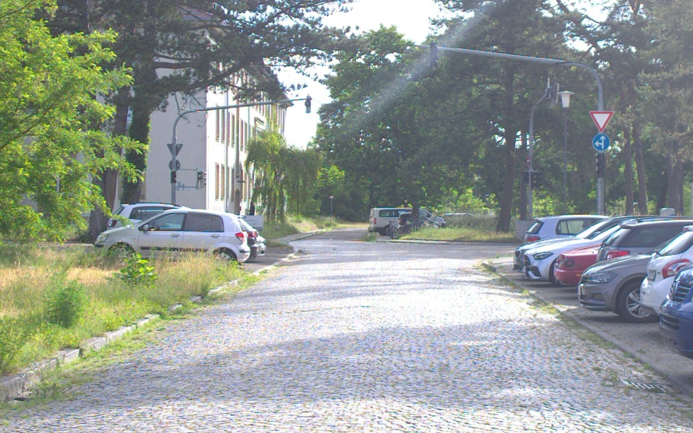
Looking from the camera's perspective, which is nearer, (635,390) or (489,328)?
(635,390)

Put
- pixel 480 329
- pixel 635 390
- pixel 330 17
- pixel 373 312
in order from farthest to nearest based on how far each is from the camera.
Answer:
pixel 330 17, pixel 373 312, pixel 480 329, pixel 635 390

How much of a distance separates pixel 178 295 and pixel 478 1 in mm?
57230

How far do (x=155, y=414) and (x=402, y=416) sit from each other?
1.87 meters

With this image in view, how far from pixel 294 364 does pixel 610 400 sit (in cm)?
339

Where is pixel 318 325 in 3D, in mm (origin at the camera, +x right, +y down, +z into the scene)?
(-367, 1422, 20113)

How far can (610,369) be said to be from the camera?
15.7m

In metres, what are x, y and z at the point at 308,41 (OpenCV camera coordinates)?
(-1.37, -6.26, 55.20)

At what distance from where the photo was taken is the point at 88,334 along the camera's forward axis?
672 inches

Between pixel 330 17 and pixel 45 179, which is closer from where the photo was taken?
pixel 45 179

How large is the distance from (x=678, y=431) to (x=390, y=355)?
5.15 m

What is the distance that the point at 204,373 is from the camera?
1451 centimetres

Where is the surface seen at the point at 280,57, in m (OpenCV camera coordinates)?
(-2.41, -5.76, 56.14)

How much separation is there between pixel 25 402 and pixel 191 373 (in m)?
1.81

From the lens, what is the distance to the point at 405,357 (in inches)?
629

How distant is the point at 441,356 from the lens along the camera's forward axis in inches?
633

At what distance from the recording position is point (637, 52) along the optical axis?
70.0 m

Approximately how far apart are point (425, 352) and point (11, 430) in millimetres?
6237

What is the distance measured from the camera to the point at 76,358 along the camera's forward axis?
555 inches

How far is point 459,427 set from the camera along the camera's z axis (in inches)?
432

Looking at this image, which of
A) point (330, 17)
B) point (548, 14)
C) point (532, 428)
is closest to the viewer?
point (532, 428)

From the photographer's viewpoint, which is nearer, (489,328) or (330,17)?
(489,328)

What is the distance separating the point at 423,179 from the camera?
78123mm
